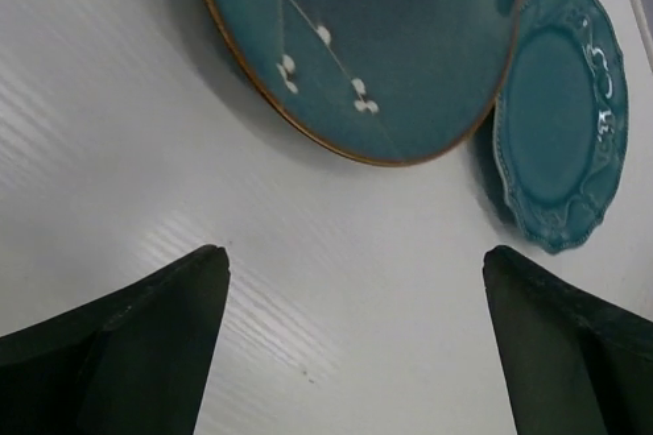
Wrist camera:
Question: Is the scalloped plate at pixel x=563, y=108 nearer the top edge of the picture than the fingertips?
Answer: Yes.

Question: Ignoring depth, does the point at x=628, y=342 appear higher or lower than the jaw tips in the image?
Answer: Lower.

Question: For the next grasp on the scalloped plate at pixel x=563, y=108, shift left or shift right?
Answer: Right.

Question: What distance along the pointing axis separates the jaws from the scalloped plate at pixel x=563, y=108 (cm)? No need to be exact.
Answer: 23 centimetres.

